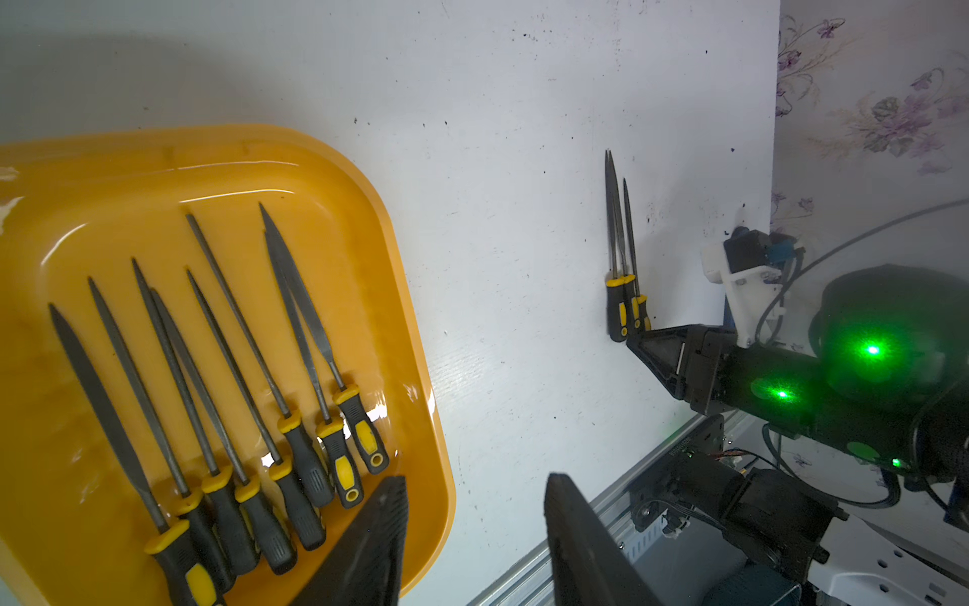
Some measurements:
Operator: What lateral correction lines the TCP up with the blade at column 78, row 358? A rough figure will do. Write numbers in words.
Robot: Nineteen centimetres left.
Operator: Along the gripper's forward direction, how far do the fingertips have left to the blade at column 78, row 358? A rough figure will do. Write numbers in words.
Robot: Seven centimetres.
